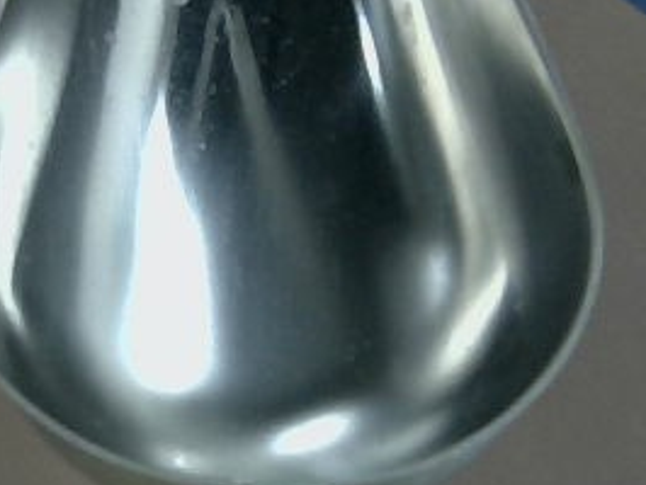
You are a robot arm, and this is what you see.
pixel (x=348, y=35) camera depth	19.7 cm.
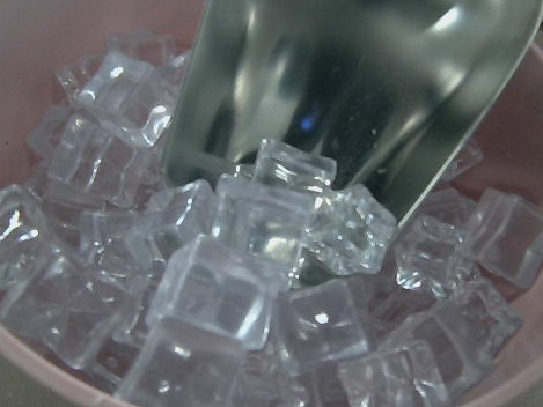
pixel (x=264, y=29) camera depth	18.5 cm.
